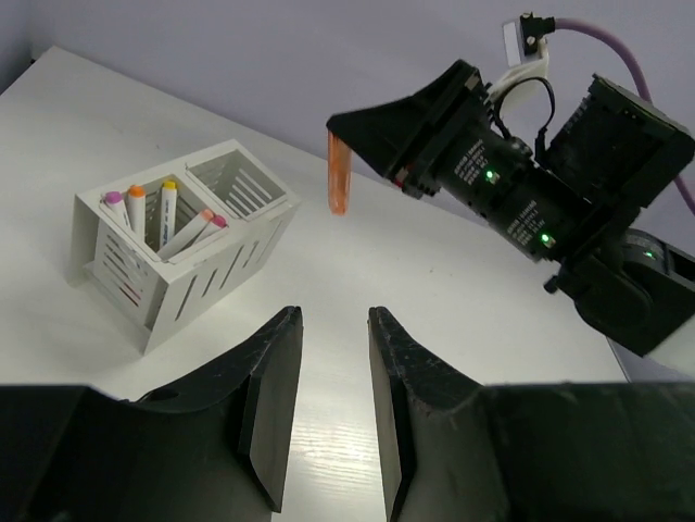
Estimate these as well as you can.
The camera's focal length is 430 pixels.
- Along the gripper's pointing direction, would the orange stub at column 339, row 151 lie beyond a 10 cm advance? Reply YES or NO.
- YES.
- What forward distance along the gripper's axis separates the fingertips from the white pen at column 167, row 218? Reply in plain English.
- Projected onto the approach axis, the distance from the fingertips to the white pen at column 167, row 218 comes to 21.1 cm.
- Do I correct left or right to get aligned with the white pen at column 167, row 218? Reply in plain English.
- Measured against the claw, the white pen at column 167, row 218 lies left.
